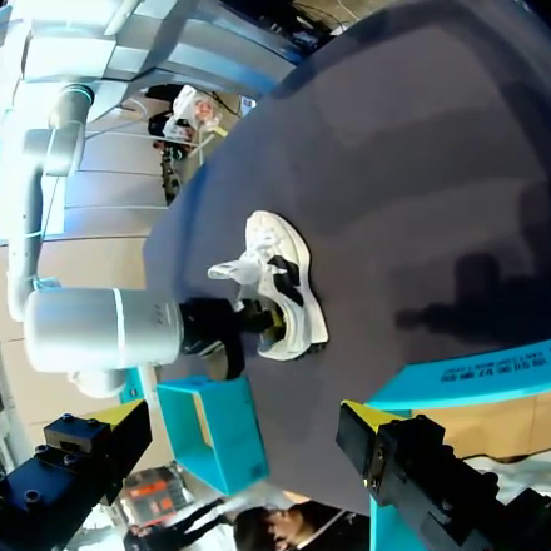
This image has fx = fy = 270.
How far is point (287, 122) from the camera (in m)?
0.459
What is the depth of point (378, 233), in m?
0.360
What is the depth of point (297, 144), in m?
0.452
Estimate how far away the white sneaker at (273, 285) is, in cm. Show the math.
Physical size ≈ 21.2 cm
Edges: (245, 242), (312, 344)
Size in pixels = √((312 - 245)² + (344 - 242)²) = 122 px
Depth = focal length × physical size / size in pixels = 270 × 21.2 / 122 = 46.9 cm
